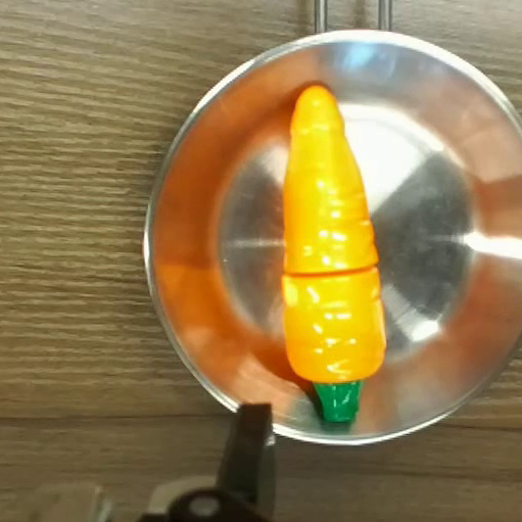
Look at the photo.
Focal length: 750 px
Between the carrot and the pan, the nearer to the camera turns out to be the carrot.
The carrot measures 3.1 cm across.
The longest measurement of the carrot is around 11.7 cm.
